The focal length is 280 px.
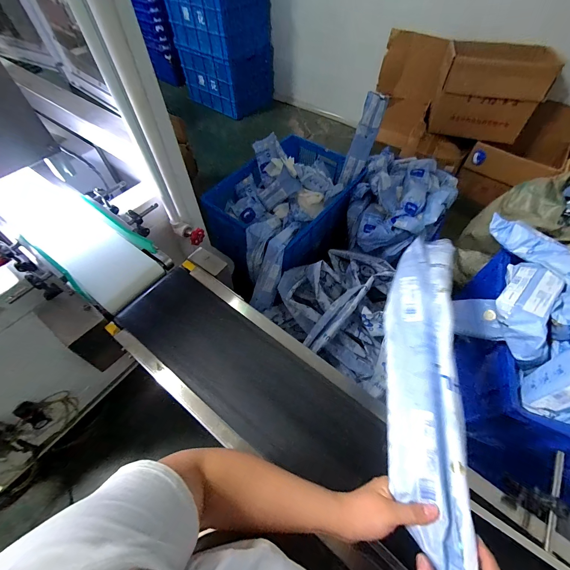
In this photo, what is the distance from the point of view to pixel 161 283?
0.709 m

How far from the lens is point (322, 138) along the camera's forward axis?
2.265 meters

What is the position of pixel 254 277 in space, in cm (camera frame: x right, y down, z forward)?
(-14.9, -3.4, 136.3)

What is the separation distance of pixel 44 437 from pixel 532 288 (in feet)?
5.405

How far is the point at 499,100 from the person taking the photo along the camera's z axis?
162.1 cm

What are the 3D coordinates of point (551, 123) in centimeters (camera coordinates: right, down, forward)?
(154.7, -93.6, 162.5)

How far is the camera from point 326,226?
58.93 inches

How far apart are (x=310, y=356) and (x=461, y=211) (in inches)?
76.68

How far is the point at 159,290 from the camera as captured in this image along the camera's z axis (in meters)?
0.698

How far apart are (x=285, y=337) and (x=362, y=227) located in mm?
969

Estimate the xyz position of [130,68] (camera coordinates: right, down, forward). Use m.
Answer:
(-0.354, -0.496, 0.643)

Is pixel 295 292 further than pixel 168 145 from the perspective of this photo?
Yes

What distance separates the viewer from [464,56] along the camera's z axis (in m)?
1.537

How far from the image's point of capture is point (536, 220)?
1.218m

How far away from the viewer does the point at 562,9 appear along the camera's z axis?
1.733m

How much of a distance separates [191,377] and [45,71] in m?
2.087

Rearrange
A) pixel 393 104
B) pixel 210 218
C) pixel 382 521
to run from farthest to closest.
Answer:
pixel 393 104 > pixel 210 218 > pixel 382 521

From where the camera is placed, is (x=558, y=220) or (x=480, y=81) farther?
(x=480, y=81)

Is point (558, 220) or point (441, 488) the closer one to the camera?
point (441, 488)

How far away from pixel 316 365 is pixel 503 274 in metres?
0.735

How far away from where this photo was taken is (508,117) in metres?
1.654

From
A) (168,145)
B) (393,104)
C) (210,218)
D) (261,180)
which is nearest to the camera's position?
(168,145)

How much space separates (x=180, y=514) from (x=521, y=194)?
1.657m
